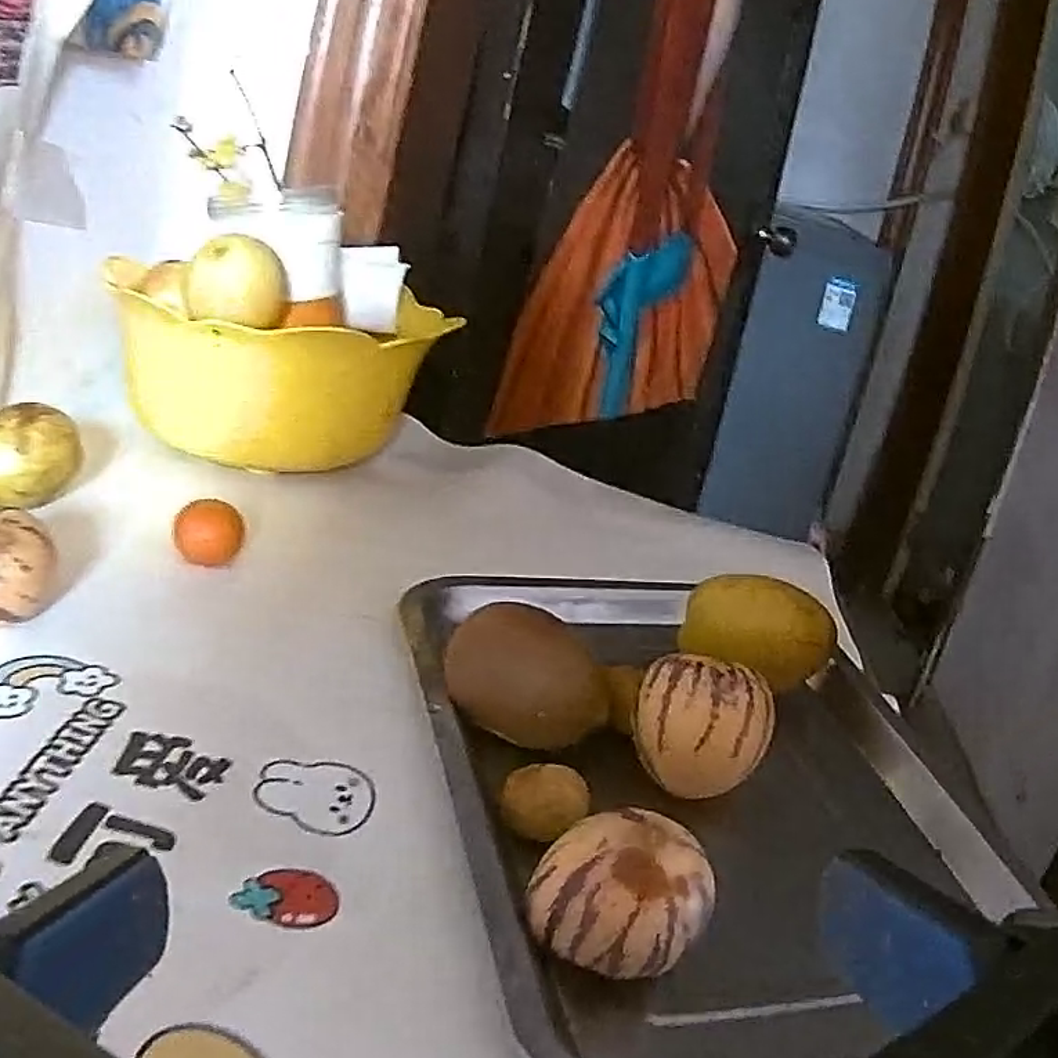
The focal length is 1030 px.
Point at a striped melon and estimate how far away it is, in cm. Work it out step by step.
Location: (623, 895)
Edges: (542, 856), (704, 931)
Span in pixels = sqrt((704 - 542)^2 + (931 - 856)^2) = 179 px
Real span: about 5.0 cm
Distance from the camera = focal length * real span / span in pixels = 1030 * 5.0 / 179 = 28.8 cm
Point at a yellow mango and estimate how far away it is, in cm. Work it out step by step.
Location: (761, 631)
Edges: (687, 595), (830, 661)
Span in pixels = sqrt((830 - 687)^2 + (661 - 595)^2) = 157 px
Real span: about 6.9 cm
Distance from the camera = focal length * real span / span in pixels = 1030 * 6.9 / 157 = 45.3 cm
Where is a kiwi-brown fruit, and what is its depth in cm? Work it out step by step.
Location: (522, 675)
Edges: (449, 639), (608, 718)
Span in pixels = sqrt((608 - 449)^2 + (718 - 639)^2) = 178 px
Real span: about 6.6 cm
Distance from the camera = focal length * real span / span in pixels = 1030 * 6.6 / 178 = 38.2 cm
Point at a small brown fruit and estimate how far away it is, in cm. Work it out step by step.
Location: (546, 801)
Edges: (502, 825), (578, 774)
Span in pixels = sqrt((578 - 502)^2 + (825 - 774)^2) = 92 px
Real span: about 3.0 cm
Distance from the camera = focal length * real span / span in pixels = 1030 * 3.0 / 92 = 33.6 cm
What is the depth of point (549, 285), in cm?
103.0
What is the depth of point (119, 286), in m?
0.526
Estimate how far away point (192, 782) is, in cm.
32.6
